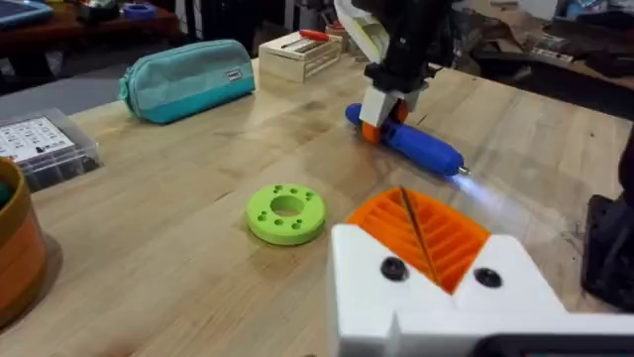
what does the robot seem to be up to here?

it looks like a robot gripper is picking up or handling a blue handheld tool on the workbench.

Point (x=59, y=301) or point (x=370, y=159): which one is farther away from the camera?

point (x=370, y=159)

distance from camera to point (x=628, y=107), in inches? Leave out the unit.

43.0

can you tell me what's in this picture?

it's a wooden workbench with a teal zip pouch, a round green piece with holes in it, a small wooden box, and a blue tool with a lit tip held by a robot gripper, with another gripper's white and orange parts up close.

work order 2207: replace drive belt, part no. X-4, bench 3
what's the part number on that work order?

the part number is X-4.

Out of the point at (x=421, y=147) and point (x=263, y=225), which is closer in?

point (x=263, y=225)

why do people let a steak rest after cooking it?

resting helps the meat hold on to its juices when you cut it.

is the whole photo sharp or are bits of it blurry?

it's a bit soft and low-res overall, but the main things on the table are still easy to make out.

